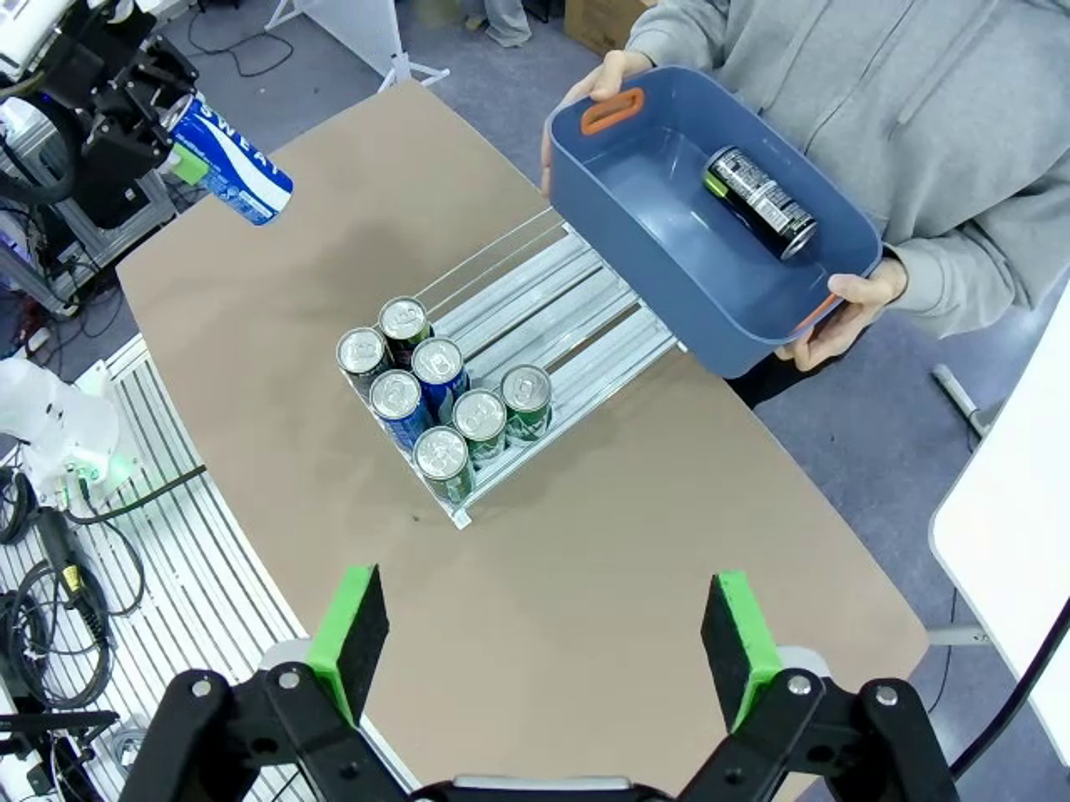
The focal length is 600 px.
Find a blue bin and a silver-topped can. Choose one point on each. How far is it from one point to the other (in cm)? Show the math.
Blue bin: pixel (632, 151), depth ≈ 58.3 cm
Silver-topped can: pixel (477, 410), depth ≈ 57.8 cm
Difference in the image plane ≈ 31.5 cm
Depth difference = 58.3 − 57.8 = 0.5 cm
Total distance = √(difference in the image plane² + depth difference²) = √(31.5² + 0.5²) = 31.5 cm
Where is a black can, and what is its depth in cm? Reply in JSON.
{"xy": [756, 199], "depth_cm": 51.6}
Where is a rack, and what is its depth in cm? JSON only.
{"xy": [537, 299], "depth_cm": 77.0}
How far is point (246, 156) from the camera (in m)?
0.414
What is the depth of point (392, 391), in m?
0.580
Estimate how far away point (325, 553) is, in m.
0.667
